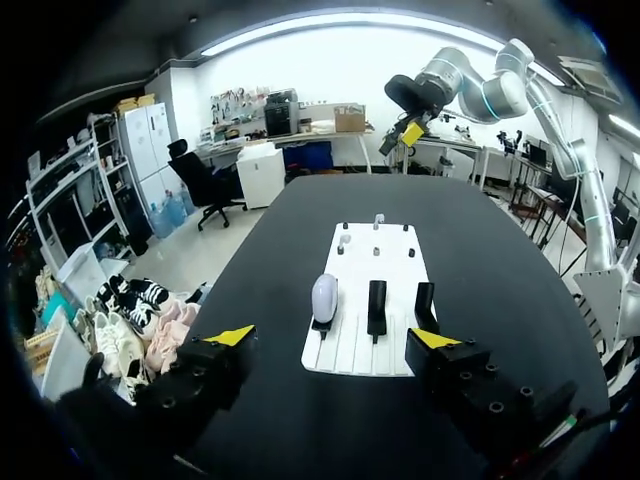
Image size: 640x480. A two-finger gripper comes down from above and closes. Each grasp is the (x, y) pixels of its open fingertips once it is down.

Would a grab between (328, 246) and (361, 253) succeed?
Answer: Yes

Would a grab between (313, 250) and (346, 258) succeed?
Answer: No

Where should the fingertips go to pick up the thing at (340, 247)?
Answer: [[329, 255], [358, 243]]

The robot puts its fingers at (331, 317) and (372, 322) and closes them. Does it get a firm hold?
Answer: No

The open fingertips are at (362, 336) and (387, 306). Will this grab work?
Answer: No

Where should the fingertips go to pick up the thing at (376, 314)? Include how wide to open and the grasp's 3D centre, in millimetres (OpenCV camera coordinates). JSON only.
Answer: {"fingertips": [[358, 317], [393, 318]], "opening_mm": 42, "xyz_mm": [49, 79, 242]}

